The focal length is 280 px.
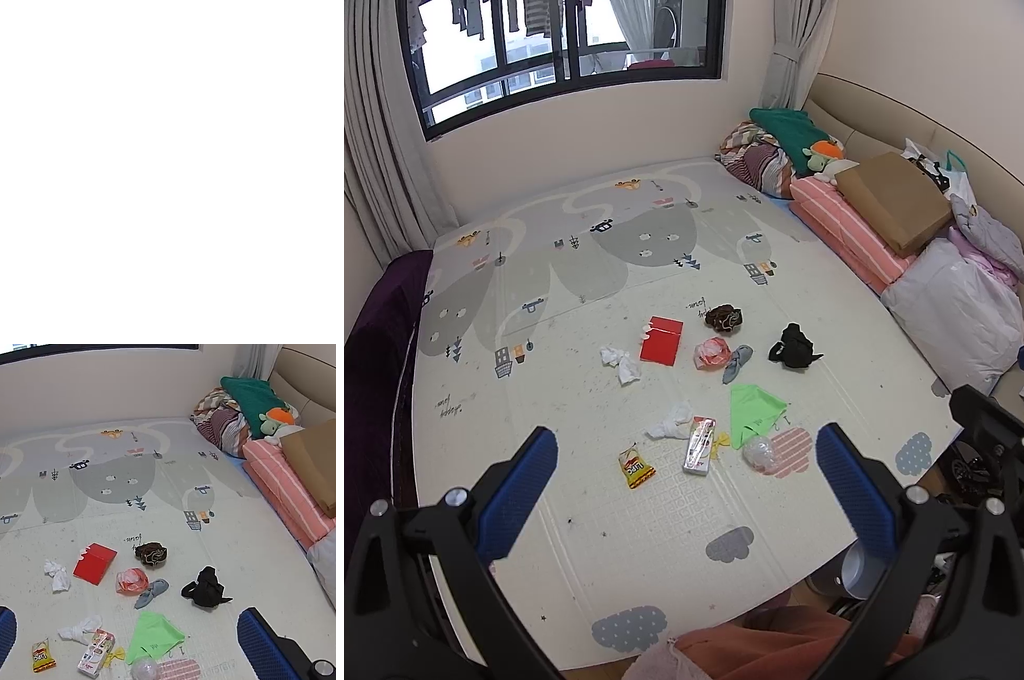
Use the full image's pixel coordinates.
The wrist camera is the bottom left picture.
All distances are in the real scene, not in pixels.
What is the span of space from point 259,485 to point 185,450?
0.444 m

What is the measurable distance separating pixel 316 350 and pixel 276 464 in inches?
35.96

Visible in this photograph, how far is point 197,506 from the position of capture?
43.50 inches

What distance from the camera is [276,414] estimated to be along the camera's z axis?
1287mm

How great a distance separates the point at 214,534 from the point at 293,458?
1.536 feet

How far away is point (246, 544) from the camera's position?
0.983 m

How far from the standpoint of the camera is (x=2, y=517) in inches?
37.68

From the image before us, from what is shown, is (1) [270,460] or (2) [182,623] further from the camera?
(1) [270,460]

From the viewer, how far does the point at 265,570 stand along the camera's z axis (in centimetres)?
90.6

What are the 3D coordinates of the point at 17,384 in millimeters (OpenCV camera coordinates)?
(-853, -785, 1332)

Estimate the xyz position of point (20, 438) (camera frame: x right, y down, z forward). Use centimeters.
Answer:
(-88.6, -47.5, 148.0)

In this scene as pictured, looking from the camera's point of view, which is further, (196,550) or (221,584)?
(196,550)

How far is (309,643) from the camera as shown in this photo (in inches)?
27.73

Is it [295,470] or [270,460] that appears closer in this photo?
[295,470]

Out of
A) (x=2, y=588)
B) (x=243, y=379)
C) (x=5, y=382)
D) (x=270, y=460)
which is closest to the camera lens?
(x=2, y=588)

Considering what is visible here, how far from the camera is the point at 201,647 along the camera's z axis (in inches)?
26.84

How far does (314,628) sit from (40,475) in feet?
4.225

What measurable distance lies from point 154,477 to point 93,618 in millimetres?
705

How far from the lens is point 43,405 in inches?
57.90

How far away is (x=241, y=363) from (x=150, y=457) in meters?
0.931

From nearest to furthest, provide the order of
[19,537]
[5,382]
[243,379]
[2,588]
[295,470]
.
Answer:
[2,588]
[19,537]
[295,470]
[5,382]
[243,379]

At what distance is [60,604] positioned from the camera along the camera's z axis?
2.384 ft

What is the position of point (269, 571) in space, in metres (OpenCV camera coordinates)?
(0.359, 0.199, 0.902)
